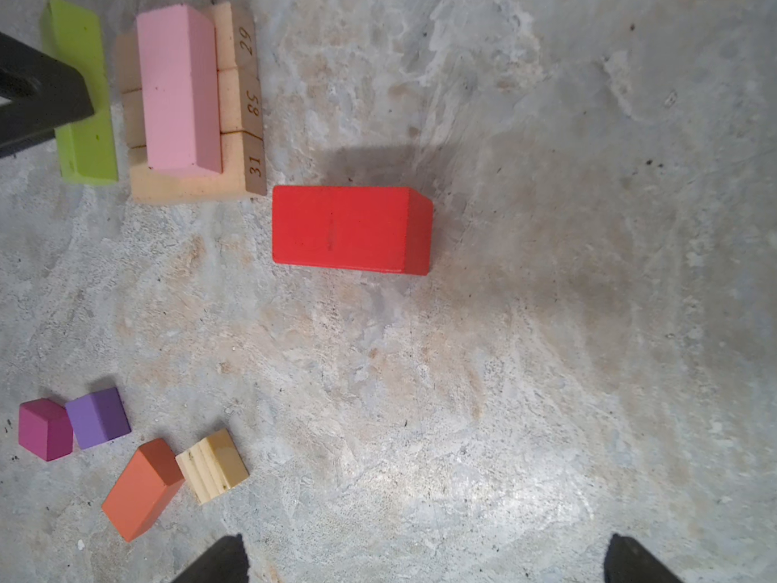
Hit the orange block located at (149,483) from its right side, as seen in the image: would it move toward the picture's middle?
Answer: no
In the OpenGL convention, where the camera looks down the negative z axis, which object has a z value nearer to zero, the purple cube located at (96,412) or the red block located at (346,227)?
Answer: the red block
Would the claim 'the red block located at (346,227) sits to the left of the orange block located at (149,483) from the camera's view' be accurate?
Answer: no
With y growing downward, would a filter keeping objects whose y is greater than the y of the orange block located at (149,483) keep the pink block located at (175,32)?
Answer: no
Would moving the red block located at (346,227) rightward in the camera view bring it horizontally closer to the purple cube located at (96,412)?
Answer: no
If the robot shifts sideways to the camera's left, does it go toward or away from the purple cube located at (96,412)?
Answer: toward
